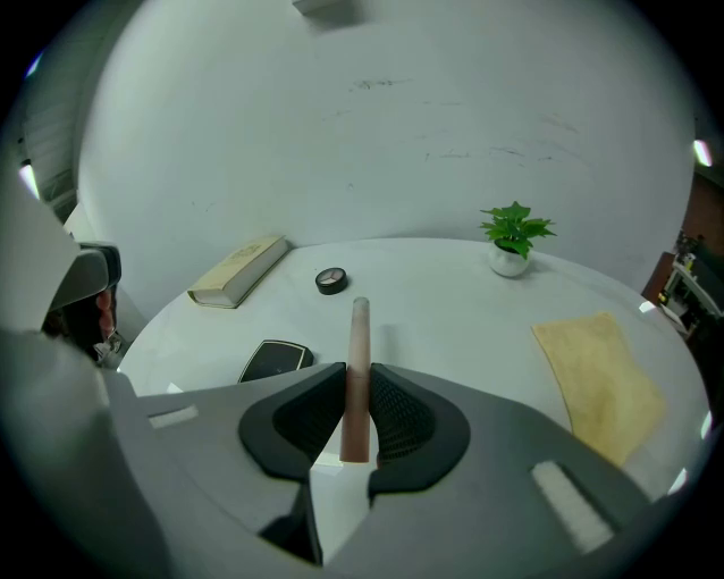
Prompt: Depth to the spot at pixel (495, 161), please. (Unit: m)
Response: Estimated at 0.244 meters.

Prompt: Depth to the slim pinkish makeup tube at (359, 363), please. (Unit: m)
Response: Estimated at 0.114 meters.

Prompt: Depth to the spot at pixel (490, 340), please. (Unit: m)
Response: Estimated at 0.151 meters.

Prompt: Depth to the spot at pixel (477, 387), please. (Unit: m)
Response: Estimated at 0.121 meters.

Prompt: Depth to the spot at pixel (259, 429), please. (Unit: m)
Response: Estimated at 0.042 meters.

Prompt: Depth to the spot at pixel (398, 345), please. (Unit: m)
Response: Estimated at 0.171 meters.

